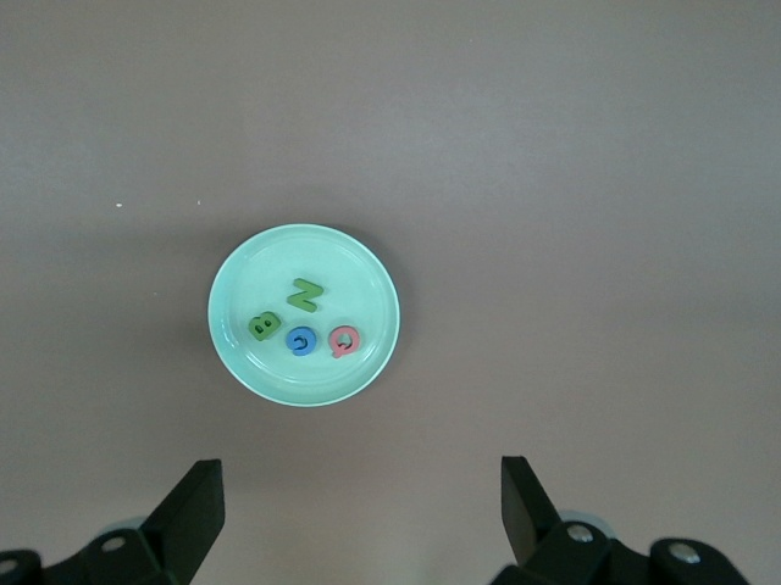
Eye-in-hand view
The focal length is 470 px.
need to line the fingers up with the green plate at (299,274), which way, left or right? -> left
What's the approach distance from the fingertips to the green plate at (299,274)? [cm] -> 34.8
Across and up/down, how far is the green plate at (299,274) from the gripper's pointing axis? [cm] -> left 8.6; up 4.1
